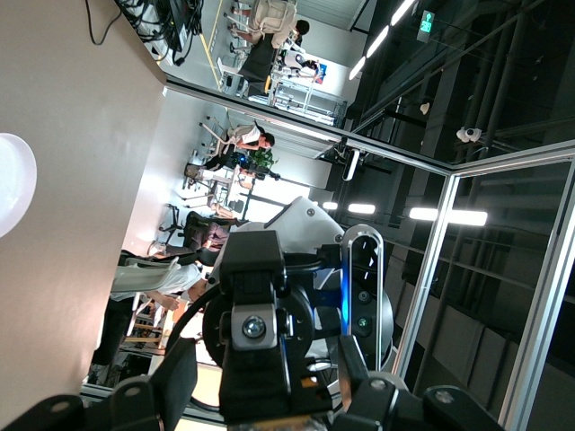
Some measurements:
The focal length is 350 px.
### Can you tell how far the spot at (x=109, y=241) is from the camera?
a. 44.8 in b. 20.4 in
a.

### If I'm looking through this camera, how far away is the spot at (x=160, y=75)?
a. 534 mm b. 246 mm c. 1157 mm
c.

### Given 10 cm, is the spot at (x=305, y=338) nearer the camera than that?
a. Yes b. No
b.

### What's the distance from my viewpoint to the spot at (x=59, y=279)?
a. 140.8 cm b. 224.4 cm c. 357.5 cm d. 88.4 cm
d.

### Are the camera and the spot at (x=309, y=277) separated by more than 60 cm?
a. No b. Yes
a.

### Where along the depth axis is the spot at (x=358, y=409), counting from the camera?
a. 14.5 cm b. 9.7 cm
b.

